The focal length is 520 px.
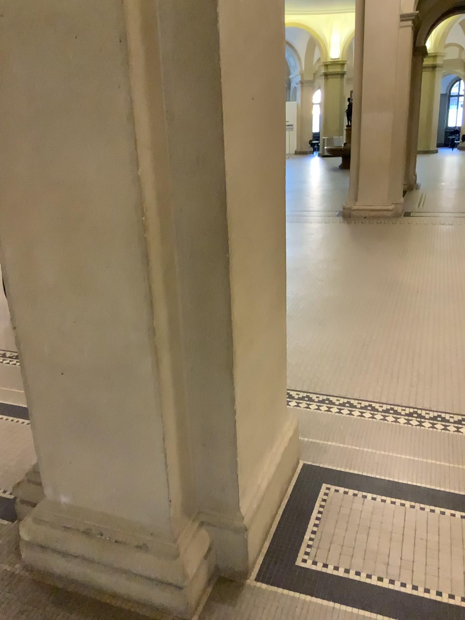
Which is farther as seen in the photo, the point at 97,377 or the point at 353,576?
the point at 353,576

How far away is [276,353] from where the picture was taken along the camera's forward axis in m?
2.16

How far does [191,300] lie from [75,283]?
360mm

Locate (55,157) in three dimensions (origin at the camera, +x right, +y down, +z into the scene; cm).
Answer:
(-50, -41, 146)

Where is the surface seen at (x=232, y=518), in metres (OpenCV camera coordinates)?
(0.00, 0.77, 1.85)

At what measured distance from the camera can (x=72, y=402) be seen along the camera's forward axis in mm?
1747

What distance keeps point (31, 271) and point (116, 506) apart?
0.87 metres

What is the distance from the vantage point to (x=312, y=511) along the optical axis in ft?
7.18

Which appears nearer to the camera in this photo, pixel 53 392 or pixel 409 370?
pixel 53 392

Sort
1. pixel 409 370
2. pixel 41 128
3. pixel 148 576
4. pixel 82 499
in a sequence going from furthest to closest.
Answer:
pixel 409 370 > pixel 82 499 > pixel 148 576 > pixel 41 128

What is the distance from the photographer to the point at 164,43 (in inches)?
56.6

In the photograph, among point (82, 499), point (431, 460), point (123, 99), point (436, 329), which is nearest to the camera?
point (123, 99)

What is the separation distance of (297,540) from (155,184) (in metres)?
1.46

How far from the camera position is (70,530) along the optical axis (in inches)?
73.8

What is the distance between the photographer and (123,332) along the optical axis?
1564 millimetres

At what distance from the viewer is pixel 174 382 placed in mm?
1689

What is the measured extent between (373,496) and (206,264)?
137 centimetres

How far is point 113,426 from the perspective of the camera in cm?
171

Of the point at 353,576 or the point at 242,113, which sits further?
the point at 353,576

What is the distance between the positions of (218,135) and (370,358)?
2485 mm

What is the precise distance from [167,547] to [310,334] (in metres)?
2.51

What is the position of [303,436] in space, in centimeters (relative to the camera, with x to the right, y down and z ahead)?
(38, 70, 274)

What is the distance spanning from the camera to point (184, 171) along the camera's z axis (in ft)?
4.97
